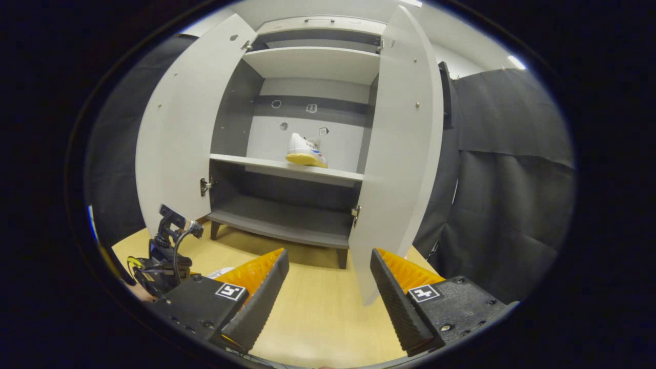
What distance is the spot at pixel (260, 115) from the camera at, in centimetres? 61 cm
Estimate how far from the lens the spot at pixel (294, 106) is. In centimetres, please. 60 cm
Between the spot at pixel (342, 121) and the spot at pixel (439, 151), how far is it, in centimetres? 56 cm
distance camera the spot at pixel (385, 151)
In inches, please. 10 in
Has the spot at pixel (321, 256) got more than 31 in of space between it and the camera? no
